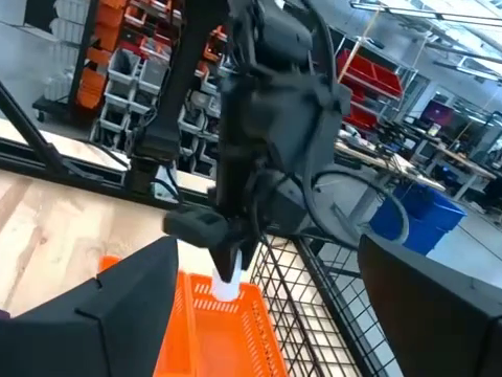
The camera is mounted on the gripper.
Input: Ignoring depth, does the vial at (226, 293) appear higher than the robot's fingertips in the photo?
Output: No.
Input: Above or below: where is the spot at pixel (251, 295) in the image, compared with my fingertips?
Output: In the image, the spot at pixel (251, 295) is below the fingertips.
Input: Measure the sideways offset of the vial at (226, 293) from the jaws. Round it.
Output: The lateral move that lines the hand up with the vial at (226, 293) is 2 cm to the left.
